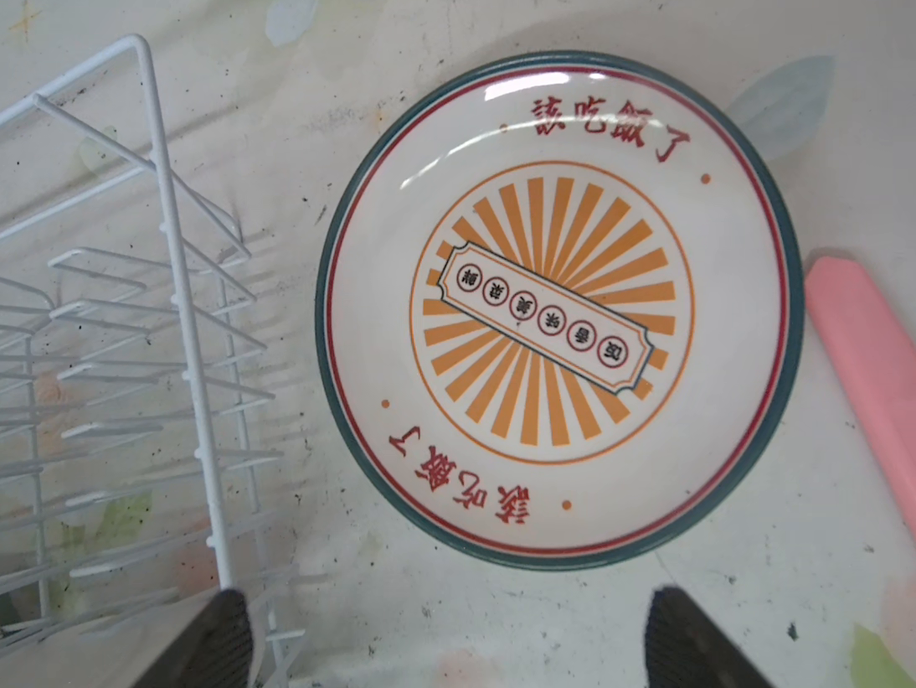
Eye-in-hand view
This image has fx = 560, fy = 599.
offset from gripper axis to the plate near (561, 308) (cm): right: 5, then down: 3
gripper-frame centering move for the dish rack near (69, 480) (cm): left: 23, then down: 16
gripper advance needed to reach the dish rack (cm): 20
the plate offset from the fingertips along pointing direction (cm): 15
